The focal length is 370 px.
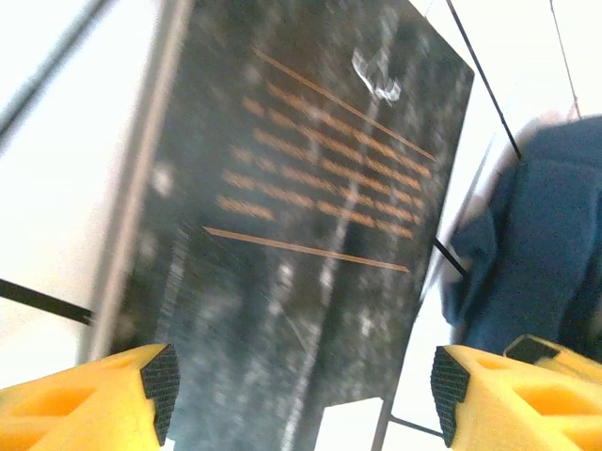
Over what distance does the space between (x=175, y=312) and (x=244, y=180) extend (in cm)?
4.3

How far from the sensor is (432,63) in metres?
0.161

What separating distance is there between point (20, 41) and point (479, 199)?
0.237 metres

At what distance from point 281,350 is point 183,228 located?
0.058 m

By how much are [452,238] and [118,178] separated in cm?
18.6

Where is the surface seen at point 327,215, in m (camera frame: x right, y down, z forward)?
(0.010, -0.004, 0.135)

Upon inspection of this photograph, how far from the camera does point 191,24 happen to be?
0.094m

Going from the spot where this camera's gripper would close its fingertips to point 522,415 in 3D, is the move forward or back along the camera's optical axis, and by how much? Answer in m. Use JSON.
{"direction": "back", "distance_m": 0.034}

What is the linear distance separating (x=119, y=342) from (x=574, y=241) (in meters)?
0.215

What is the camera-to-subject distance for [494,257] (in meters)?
0.203

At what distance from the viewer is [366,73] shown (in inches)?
5.36

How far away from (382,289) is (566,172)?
13.9cm

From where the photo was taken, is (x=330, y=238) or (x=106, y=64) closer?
(x=106, y=64)

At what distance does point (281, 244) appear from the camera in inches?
4.88

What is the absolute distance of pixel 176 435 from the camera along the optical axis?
0.110 m

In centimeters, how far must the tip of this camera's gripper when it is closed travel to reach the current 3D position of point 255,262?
3.7

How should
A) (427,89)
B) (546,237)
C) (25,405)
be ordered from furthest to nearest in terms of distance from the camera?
(546,237)
(427,89)
(25,405)

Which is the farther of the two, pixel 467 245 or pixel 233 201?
pixel 467 245

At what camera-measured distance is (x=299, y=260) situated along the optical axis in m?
0.130

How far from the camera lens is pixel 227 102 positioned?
104mm

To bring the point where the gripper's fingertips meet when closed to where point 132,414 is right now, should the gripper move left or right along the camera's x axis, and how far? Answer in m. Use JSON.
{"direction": "left", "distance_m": 0.033}

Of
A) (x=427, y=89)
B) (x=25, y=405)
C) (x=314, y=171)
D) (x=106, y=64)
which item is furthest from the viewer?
(x=427, y=89)

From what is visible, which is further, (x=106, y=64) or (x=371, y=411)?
(x=371, y=411)

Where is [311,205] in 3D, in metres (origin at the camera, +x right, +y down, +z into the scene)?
(0.004, -0.008, 0.130)

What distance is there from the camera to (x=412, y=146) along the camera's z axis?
0.160 m

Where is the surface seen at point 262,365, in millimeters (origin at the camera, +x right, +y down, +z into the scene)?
(-12, 47, 127)

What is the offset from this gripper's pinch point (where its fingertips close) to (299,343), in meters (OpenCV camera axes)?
(-0.001, 0.008, 0.043)
